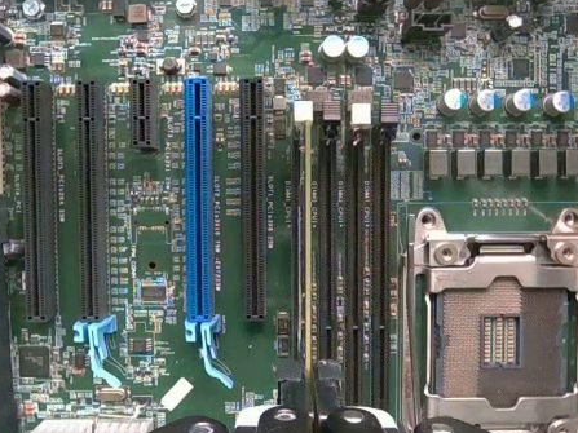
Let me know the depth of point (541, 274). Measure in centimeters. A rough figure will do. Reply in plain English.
Point (541, 274) is at a depth of 20 cm.
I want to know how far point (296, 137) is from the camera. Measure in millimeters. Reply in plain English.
The camera is separated from point (296, 137) by 198 mm.
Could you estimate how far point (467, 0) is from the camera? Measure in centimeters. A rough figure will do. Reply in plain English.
Seen from the camera, point (467, 0) lies at a depth of 20 cm.
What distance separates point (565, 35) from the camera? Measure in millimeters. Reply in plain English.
In this image, the depth of point (565, 35) is roughly 202 mm.
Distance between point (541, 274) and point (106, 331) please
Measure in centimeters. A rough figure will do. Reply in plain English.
A string stretched from point (541, 274) to point (106, 331) would measure 17 cm.
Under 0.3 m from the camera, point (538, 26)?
yes
